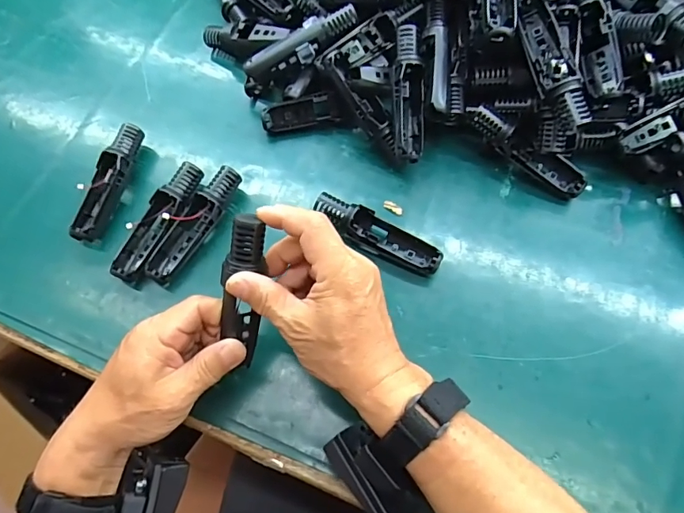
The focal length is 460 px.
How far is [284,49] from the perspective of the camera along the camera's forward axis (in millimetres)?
449

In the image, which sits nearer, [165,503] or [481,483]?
[481,483]

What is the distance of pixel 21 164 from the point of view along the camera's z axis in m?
0.468

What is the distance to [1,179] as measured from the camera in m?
0.464

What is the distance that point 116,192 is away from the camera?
1.423 feet

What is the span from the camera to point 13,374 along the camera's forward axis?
0.853 metres

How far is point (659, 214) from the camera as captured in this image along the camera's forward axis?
43.8 cm

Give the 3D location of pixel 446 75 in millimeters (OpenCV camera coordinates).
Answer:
(98, -170, 430)

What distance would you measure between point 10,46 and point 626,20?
65.4 centimetres

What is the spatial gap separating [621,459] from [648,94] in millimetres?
310

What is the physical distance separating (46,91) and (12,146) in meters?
0.077

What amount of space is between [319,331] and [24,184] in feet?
1.213

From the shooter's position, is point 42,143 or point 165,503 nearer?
point 165,503

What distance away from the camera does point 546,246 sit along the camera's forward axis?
1.366ft

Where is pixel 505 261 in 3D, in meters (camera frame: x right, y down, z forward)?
(0.147, 0.005, 0.411)

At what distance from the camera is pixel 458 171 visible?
457mm

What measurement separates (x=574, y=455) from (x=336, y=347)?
0.209 metres

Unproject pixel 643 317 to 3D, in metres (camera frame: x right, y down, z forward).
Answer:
(0.254, 0.052, 0.385)

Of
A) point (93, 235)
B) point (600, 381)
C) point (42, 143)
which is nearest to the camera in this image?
point (600, 381)

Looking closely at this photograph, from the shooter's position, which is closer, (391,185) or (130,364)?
(130,364)

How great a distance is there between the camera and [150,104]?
505 mm

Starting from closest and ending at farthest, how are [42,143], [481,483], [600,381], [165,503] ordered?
[481,483] → [165,503] → [600,381] → [42,143]

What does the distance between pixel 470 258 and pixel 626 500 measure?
21.3cm
